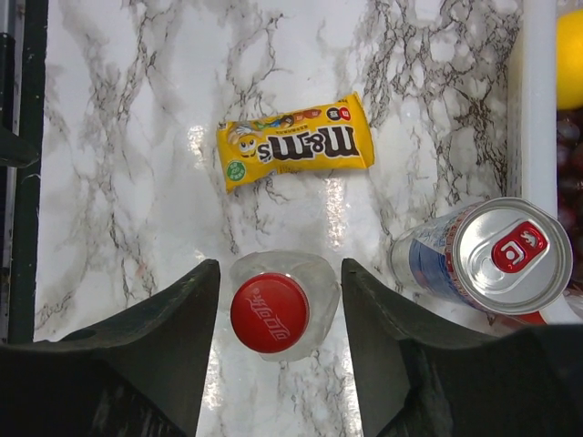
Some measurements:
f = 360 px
Query: Suppose we store range-from-camera for the red cap seen at x=270, y=309 and the yellow candy pack. Which gets the maximum of the two ranges, the red cap seen at x=270, y=309 or the yellow candy pack?
Result: The yellow candy pack
Query: Relative to the yellow candy pack, does the short bottle seen at x=286, y=298 belong to the background or the foreground of the shot?
Result: The foreground
Query: Sorting the red cap seen at x=270, y=309 and the yellow candy pack by pixel row counted from the top, smallest first, which ends up first in the list: the red cap seen at x=270, y=309 or the yellow candy pack?
Result: The yellow candy pack
Query: Turn the image a quarter turn anticlockwise: which of the yellow candy pack or the red cap seen at x=270, y=309 is then nearer the left-hand edge?
Result: The yellow candy pack
